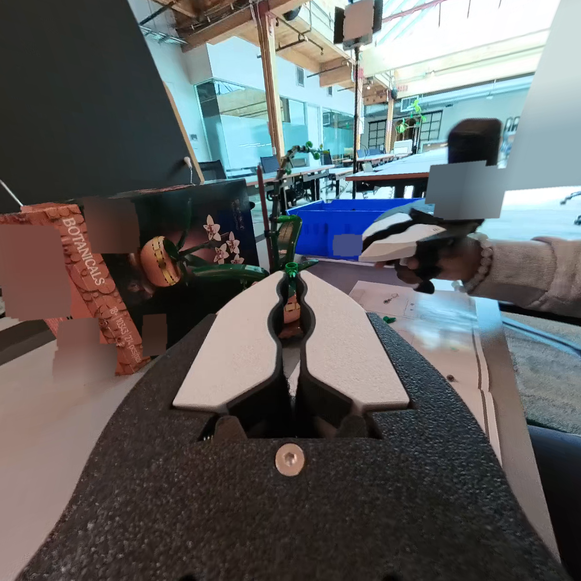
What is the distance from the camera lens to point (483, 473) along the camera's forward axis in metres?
0.051

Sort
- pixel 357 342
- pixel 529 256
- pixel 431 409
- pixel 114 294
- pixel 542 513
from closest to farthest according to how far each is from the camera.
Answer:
pixel 431 409 < pixel 357 342 < pixel 542 513 < pixel 114 294 < pixel 529 256

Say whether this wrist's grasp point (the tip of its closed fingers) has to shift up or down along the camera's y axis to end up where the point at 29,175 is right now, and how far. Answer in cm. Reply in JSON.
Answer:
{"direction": "up", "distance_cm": 12.3}

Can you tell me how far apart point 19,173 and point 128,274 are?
0.170 meters

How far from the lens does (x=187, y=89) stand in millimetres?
4645

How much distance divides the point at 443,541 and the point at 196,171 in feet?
1.765

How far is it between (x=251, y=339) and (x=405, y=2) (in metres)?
6.806

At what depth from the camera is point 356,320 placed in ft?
0.300

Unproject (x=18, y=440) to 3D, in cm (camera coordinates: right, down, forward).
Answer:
(-25.2, 13.8, 22.6)

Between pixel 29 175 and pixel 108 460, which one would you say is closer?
pixel 108 460

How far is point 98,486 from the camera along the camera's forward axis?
0.050m

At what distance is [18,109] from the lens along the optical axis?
0.275 metres

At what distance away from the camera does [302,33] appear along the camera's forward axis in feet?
14.993

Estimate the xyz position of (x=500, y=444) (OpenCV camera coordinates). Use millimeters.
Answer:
(159, 116, 184)

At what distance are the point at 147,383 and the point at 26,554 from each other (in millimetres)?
206

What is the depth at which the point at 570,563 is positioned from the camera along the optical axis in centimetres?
22.5

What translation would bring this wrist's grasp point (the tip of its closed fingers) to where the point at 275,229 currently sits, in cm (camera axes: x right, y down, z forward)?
(-1.7, -6.0, 13.1)

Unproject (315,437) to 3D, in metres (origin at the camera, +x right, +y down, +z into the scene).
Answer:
(0.020, 0.119, 0.197)

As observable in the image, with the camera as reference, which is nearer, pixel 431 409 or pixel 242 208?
pixel 431 409

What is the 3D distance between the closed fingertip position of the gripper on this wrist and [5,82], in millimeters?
404

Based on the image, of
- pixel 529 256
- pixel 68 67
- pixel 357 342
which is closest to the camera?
pixel 357 342

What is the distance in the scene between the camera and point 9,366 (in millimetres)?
322

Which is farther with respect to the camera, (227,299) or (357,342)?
(227,299)

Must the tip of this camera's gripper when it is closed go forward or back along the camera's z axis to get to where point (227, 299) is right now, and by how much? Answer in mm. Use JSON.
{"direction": "forward", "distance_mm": 261}

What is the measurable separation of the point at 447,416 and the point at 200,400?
6.3 centimetres

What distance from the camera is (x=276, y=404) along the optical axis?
3.05 inches

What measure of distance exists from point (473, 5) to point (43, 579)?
727.0 centimetres
